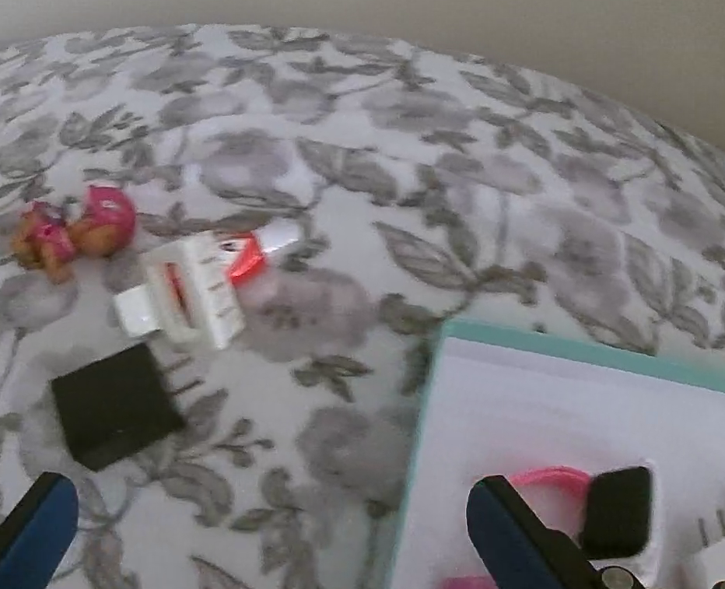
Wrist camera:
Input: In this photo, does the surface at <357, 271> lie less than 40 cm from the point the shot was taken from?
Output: Yes
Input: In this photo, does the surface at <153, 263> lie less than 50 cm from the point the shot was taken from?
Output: Yes
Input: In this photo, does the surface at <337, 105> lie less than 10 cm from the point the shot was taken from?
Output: No
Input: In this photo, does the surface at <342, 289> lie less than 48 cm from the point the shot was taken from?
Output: Yes
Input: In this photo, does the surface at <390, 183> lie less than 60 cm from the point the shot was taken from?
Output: Yes
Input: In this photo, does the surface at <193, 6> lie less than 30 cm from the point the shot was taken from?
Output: No
